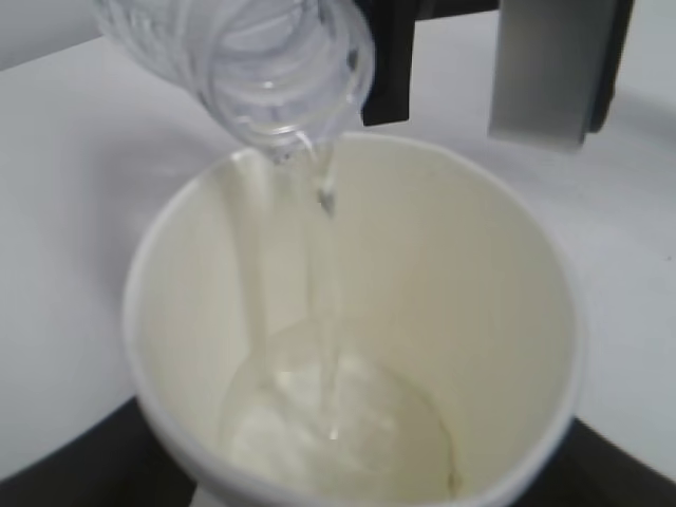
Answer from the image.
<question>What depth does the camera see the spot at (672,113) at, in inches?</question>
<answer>14.2in</answer>
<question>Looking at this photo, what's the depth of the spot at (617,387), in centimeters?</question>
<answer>20.5cm</answer>
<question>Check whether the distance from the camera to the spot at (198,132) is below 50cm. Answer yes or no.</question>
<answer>yes</answer>
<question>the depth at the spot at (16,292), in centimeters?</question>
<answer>22.7cm</answer>
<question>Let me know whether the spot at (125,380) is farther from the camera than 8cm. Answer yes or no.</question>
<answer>yes</answer>
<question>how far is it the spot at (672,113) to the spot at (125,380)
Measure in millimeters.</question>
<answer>378mm</answer>
